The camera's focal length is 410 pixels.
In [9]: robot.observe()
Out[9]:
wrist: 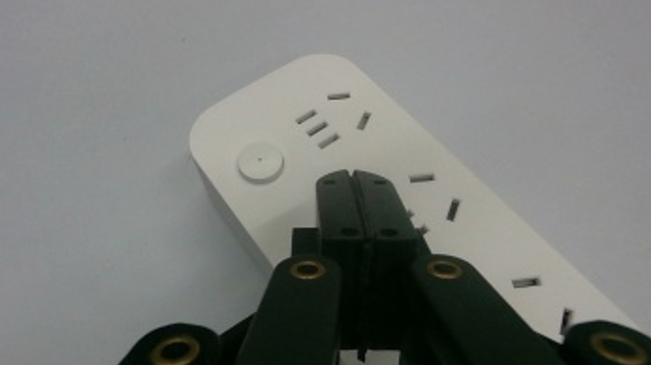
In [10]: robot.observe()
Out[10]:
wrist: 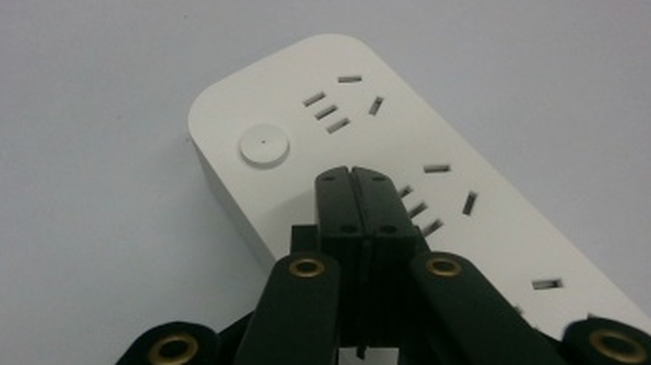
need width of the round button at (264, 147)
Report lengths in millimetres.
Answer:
14 mm.
